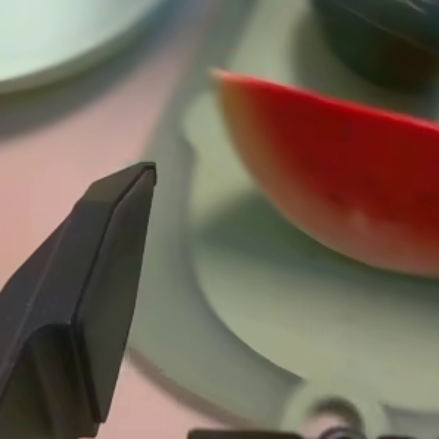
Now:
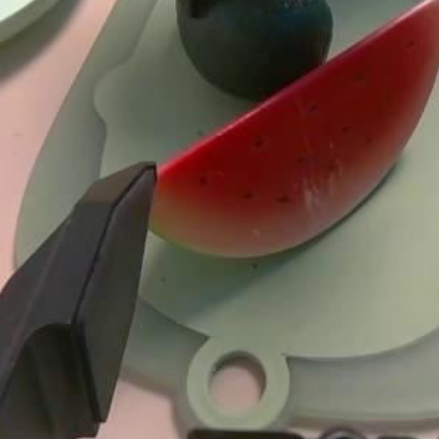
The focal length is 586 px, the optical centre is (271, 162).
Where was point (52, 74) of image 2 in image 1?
[142, 97]
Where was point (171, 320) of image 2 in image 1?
[266, 356]
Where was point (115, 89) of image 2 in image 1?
[205, 114]
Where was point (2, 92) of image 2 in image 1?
[93, 113]
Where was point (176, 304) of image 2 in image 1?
[271, 340]
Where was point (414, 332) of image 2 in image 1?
out of view
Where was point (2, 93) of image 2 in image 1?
[93, 115]
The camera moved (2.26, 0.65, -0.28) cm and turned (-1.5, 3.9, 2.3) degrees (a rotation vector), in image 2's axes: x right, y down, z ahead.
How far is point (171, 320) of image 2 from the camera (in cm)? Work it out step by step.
Match in image 1: (266, 356)
Lens distortion: small
Corrected for the turn = (266, 356) rotated by (1.5, -3.9, -2.3) degrees = (234, 340)
Disparity in x = 234 - 171 = 63 px
Pixels from centre = 234 - 271 = -37 px
Depth = (focal length · move right - pixels from centre · move ahead) / disparity = (586 · 2.26 - (-37) · (-0.28)) / 63 = (1324.36 - 10.36) / 63 = 1314 / 63 = 20.9 cm
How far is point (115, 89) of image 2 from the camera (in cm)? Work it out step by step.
Match in image 1: (205, 114)
Lens distortion: small
Corrected for the turn = (205, 114) rotated by (1.5, -3.9, -2.3) degrees = (162, 101)
Disparity in x = 162 - 115 = 47 px
Pixels from centre = 162 - 271 = -109 px
Depth = (focal length · move right - pixels from centre · move ahead) / disparity = (586 · 2.26 - (-109) · (-0.28)) / 47 = (1324.36 - 30.52) / 47 = 1293.84 / 47 = 27.5 cm
